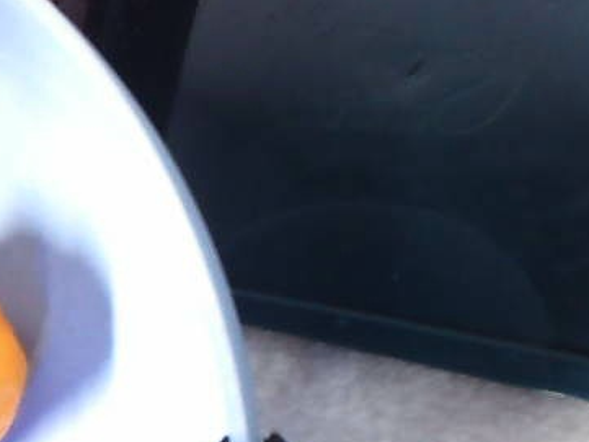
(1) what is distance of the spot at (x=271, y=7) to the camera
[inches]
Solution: 10.1 inches.
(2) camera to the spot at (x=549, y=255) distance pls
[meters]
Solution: 0.197 meters.
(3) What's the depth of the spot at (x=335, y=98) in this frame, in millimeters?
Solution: 237 millimeters.
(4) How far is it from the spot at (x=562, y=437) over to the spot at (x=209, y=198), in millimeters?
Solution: 134 millimeters.
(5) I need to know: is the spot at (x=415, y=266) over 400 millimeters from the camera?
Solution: No.
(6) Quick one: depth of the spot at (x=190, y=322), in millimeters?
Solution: 117 millimeters.
